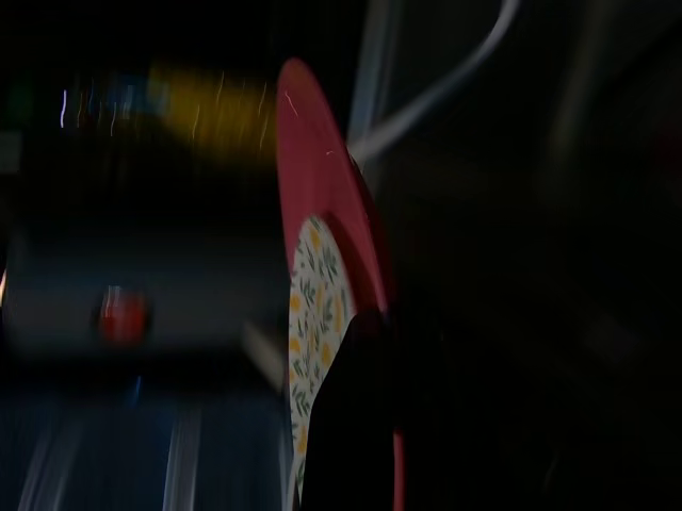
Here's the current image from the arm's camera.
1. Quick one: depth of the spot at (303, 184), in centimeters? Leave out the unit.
19.5
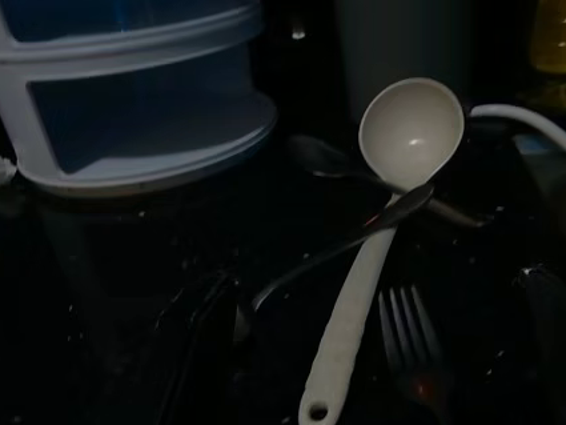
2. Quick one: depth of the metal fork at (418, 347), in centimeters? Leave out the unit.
24.0
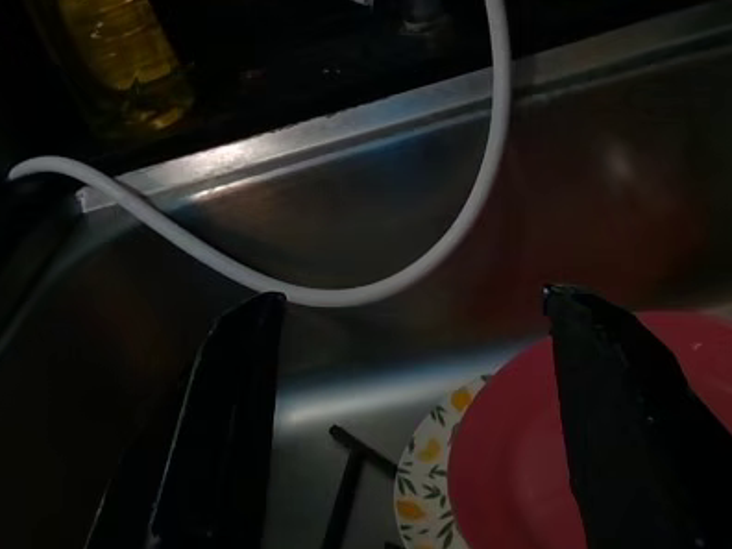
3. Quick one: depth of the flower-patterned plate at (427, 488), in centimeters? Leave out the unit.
47.2
